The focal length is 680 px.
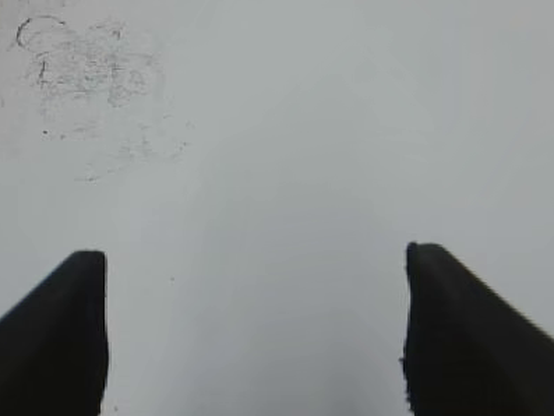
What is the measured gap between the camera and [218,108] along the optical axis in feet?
1.288

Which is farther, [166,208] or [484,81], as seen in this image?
[484,81]

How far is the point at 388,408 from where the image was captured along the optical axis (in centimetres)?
32.4

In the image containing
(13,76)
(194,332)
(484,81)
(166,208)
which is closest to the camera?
(194,332)

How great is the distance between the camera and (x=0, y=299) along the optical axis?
0.326 metres

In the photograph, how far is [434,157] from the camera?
1.285ft

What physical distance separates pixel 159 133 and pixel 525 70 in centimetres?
23.2

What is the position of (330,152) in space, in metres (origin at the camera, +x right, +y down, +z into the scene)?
(0.030, -0.031, 0.385)

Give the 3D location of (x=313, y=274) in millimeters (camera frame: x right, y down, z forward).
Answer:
(18, 33, 350)

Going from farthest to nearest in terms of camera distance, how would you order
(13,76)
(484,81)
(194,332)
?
1. (484,81)
2. (13,76)
3. (194,332)

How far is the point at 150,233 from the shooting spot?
1.147 ft

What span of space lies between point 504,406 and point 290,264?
0.271m

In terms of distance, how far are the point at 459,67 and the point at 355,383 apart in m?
0.211

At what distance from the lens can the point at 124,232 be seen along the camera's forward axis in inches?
13.72

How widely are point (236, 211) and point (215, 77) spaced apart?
0.299 ft

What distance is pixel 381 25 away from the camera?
436 millimetres

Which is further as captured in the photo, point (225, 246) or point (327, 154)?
point (327, 154)

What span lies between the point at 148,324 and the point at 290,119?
0.143 m

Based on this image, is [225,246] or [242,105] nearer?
[225,246]

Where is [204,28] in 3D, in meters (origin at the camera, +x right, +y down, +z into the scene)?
(-0.045, -0.112, 0.421)

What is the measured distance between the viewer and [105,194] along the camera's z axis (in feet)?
1.173

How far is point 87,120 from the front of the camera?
378mm

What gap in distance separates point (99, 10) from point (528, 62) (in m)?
0.272
